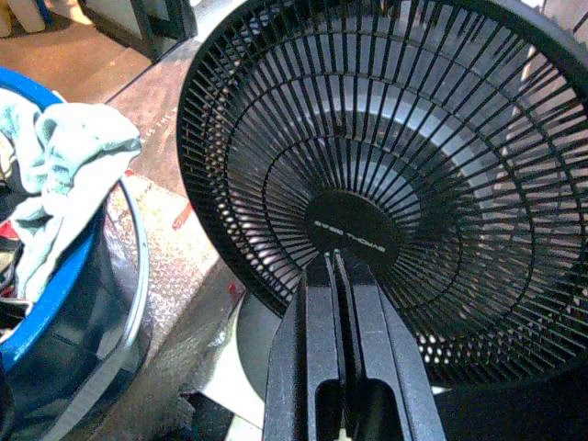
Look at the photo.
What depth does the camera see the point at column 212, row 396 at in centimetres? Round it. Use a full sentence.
From the lens, the point at column 212, row 396 is about 64cm away.
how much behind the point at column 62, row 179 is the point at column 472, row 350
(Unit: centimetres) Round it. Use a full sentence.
The depth offset of the point at column 472, row 350 relative to the point at column 62, row 179 is 4cm.
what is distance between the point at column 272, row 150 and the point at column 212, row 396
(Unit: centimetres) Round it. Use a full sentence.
Between the point at column 272, row 150 and the point at column 212, row 396, the distance is 54cm.
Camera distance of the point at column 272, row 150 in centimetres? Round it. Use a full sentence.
The z-distance from the camera to the point at column 272, row 150 is 25cm.
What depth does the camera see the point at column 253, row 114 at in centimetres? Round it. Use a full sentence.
The estimated depth of the point at column 253, row 114 from the camera is 24cm.
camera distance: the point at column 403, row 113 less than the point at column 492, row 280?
yep
